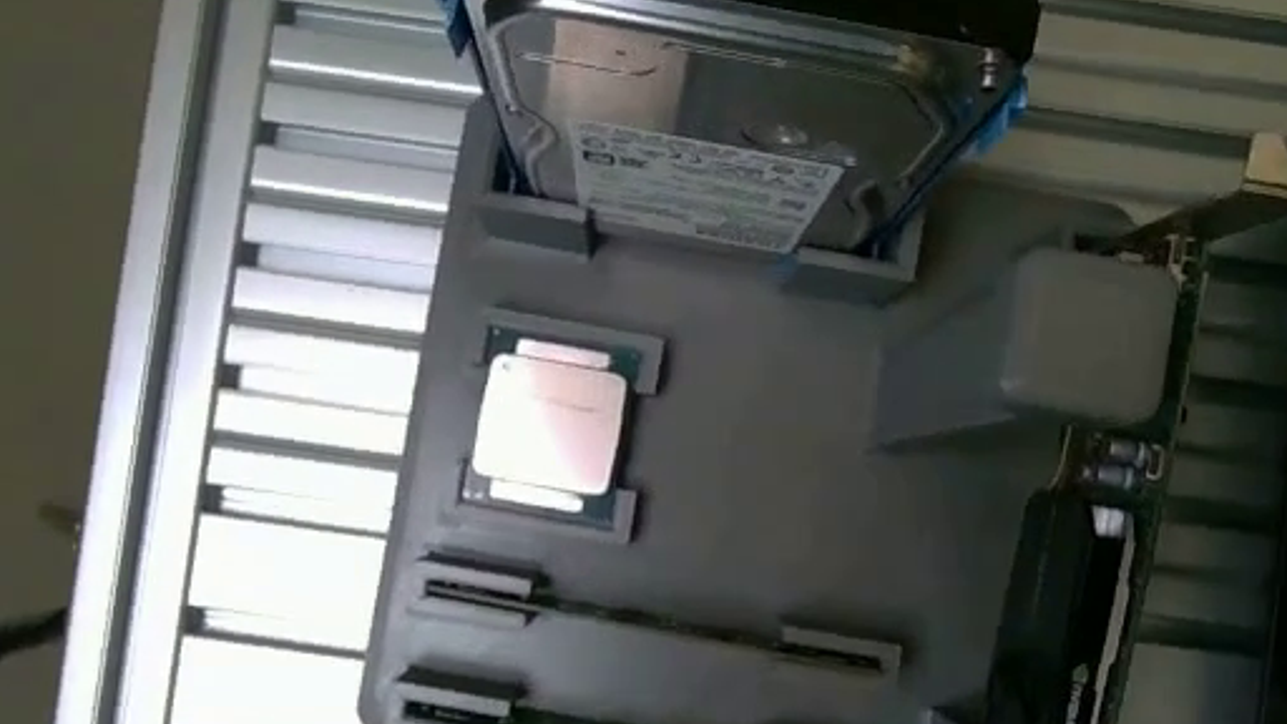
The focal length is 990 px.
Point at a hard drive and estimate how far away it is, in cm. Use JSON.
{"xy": [767, 94], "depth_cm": 18.8}
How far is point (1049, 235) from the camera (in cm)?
31.9
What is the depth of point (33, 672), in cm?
119.4
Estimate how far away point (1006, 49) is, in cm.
16.7
